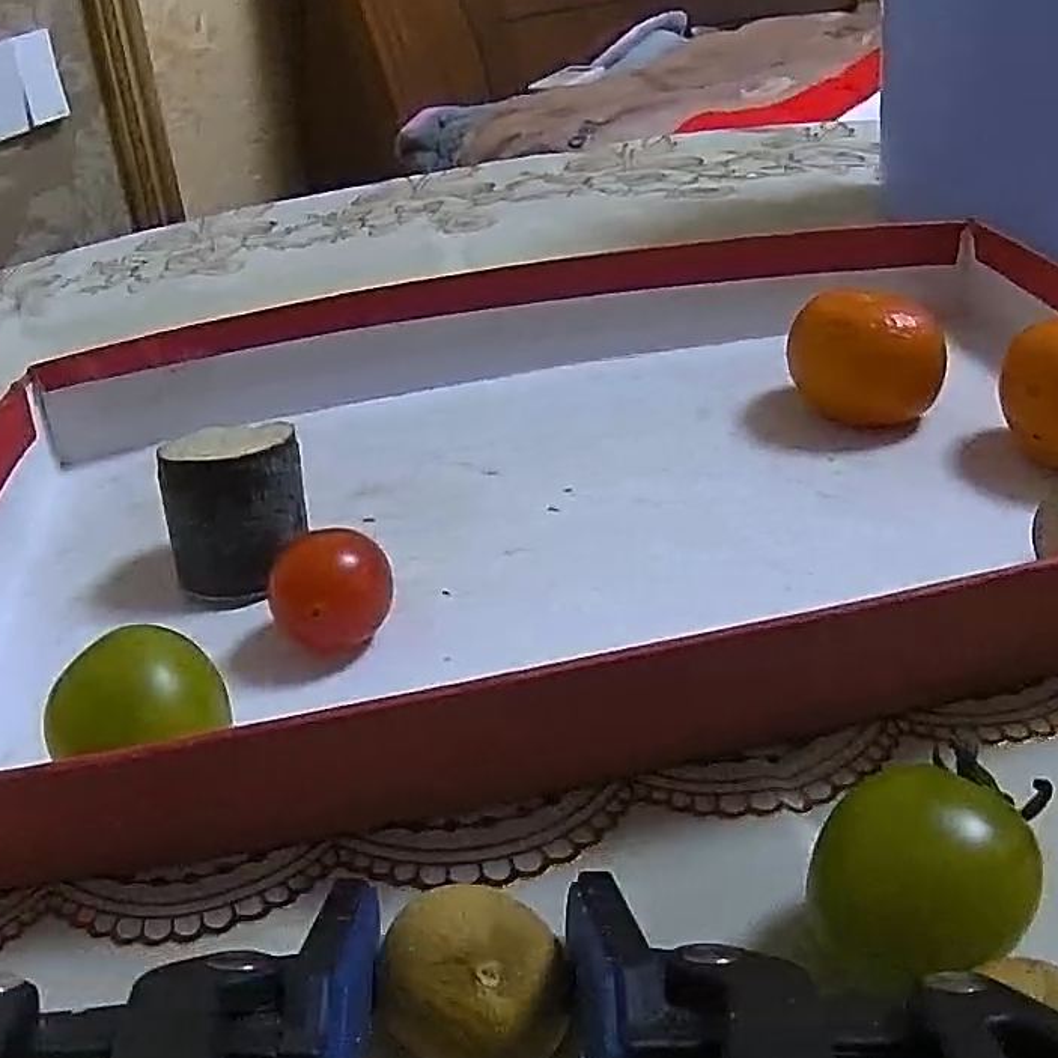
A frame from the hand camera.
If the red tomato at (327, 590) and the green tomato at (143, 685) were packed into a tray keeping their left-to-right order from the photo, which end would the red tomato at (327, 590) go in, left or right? right
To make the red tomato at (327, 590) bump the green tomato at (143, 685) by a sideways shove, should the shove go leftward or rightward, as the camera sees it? leftward
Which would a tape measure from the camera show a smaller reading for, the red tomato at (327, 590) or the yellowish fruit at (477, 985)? the yellowish fruit
